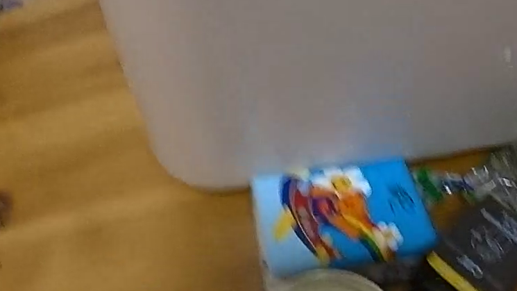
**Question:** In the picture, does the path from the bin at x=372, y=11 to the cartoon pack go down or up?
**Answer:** Down.

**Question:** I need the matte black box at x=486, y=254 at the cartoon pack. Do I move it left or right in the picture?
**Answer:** Left.

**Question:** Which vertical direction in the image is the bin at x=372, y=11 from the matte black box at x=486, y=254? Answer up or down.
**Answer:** Up.

